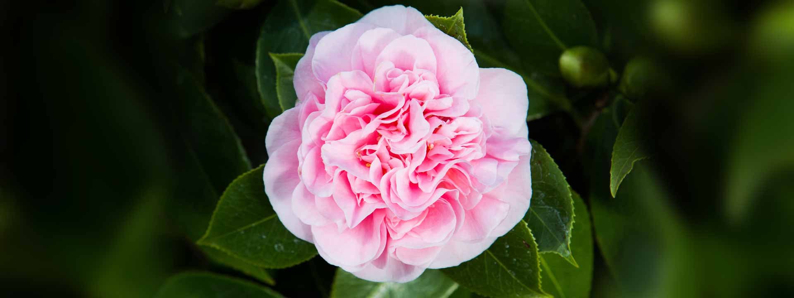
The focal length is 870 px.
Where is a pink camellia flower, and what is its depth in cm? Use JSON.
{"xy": [399, 149], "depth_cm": 27.7}
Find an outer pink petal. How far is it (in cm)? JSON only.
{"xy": [284, 170], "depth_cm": 29.5}
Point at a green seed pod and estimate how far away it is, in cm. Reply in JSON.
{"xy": [585, 68], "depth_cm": 35.0}
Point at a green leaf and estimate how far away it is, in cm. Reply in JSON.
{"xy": [549, 206], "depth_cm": 31.4}
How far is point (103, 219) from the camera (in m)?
0.35
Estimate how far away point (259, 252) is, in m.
0.34
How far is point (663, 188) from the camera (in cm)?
32.4
